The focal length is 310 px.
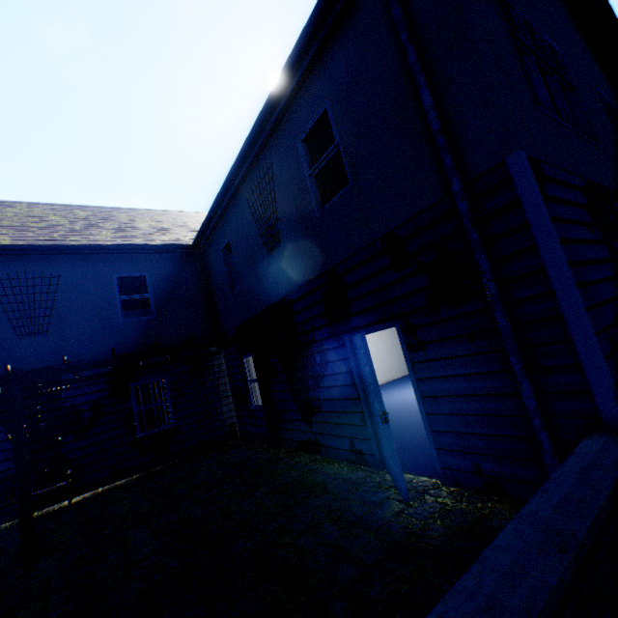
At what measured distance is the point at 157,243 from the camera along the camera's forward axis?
10617mm

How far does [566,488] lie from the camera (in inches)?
79.4

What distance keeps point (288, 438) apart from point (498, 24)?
824 centimetres

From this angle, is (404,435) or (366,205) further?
(404,435)

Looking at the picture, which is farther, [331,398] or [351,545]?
[331,398]

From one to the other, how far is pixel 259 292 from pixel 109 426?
585 centimetres

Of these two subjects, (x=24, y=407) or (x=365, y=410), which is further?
(x=24, y=407)

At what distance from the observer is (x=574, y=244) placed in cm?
318

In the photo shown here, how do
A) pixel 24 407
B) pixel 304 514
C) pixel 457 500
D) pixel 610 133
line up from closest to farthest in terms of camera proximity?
pixel 457 500 → pixel 304 514 → pixel 610 133 → pixel 24 407

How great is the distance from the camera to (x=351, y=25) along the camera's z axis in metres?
4.49

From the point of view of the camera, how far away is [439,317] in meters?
3.89

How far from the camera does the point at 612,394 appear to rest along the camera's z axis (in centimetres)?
263

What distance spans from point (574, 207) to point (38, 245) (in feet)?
38.6

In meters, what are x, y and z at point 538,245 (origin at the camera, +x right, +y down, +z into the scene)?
(2.18, -0.60, 2.94)

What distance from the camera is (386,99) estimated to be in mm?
4152

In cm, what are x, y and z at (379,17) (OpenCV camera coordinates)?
(94, -385, 409)

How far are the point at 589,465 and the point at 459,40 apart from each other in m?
4.19

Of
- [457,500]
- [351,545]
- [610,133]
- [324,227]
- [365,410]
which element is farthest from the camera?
[610,133]

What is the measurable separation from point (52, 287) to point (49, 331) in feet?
4.28

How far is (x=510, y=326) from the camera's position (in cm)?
315

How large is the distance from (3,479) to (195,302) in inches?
256

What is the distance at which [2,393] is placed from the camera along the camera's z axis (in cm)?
779

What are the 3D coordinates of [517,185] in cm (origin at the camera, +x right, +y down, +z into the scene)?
(204, -121, 303)
